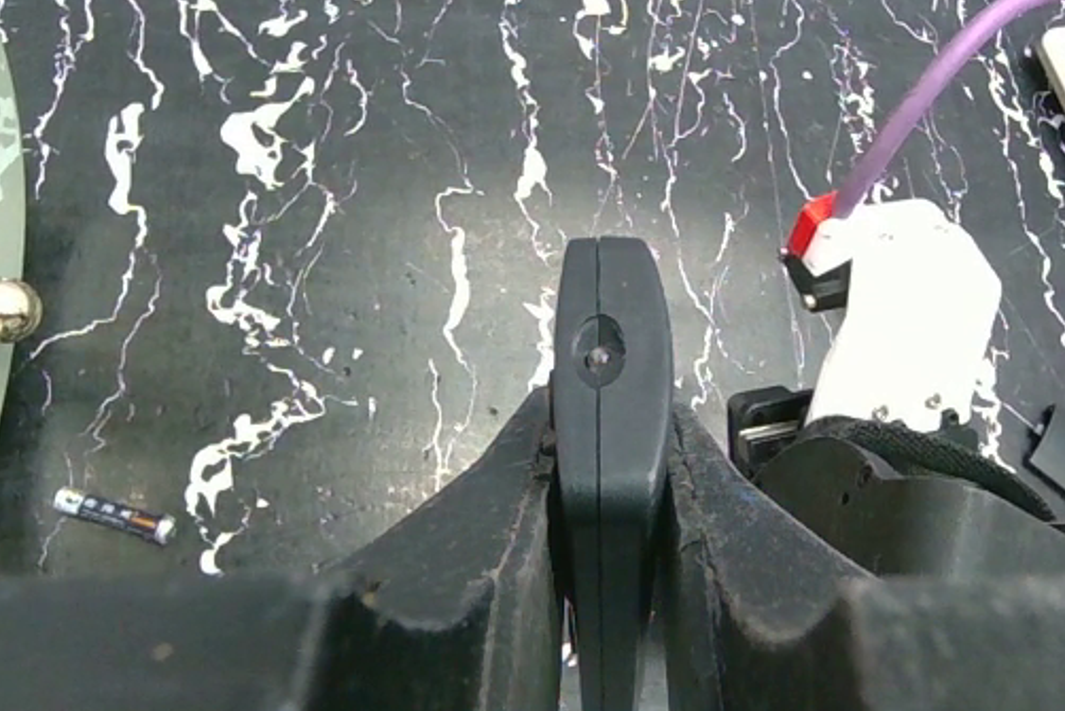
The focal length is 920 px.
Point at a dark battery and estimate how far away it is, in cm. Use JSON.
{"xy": [111, 521], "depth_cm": 34.5}
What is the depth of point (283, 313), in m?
0.387
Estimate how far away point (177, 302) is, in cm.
37.8
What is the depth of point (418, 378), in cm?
39.3
